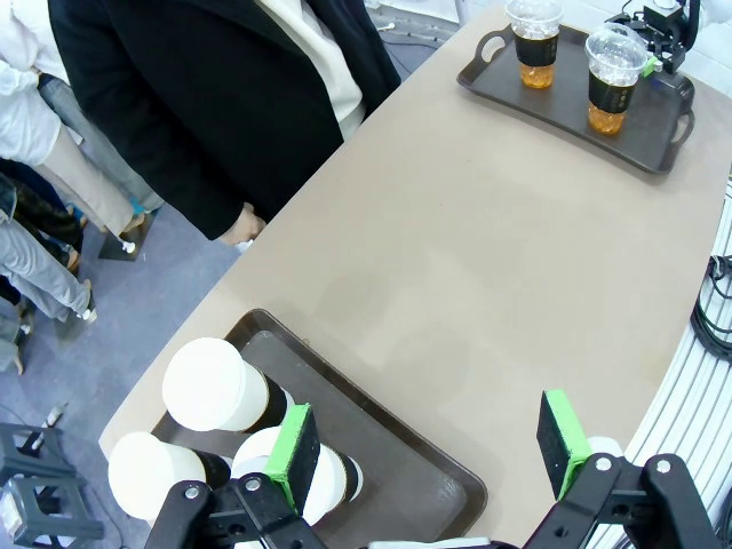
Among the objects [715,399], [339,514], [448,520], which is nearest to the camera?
[448,520]

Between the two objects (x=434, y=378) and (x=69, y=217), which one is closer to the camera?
(x=434, y=378)

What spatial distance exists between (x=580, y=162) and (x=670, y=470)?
579mm

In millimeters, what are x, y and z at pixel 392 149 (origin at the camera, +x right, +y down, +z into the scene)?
(44, -210, 640)

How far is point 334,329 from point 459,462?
232mm

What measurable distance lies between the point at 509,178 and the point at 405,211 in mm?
161

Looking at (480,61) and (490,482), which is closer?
(490,482)

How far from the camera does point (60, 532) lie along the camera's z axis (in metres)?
1.155

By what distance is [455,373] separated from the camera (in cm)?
47.6

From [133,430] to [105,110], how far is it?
48.3 cm

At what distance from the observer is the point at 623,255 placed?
0.475 m

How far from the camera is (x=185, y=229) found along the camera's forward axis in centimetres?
194.9

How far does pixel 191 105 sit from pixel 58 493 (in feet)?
6.756

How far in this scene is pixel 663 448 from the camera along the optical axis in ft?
1.552

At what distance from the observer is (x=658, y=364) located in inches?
16.10

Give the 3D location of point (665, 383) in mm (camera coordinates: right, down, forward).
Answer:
(462, 159, 508)

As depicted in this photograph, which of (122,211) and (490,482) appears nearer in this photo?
(490,482)

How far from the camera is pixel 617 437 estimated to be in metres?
0.391

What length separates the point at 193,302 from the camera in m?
1.731

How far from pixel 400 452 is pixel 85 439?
6.197 ft

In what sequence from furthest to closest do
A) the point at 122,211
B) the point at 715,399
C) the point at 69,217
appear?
the point at 69,217 → the point at 122,211 → the point at 715,399

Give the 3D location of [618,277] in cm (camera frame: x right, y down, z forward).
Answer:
(32.5, -0.4, 46.6)

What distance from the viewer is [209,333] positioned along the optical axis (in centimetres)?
58.6
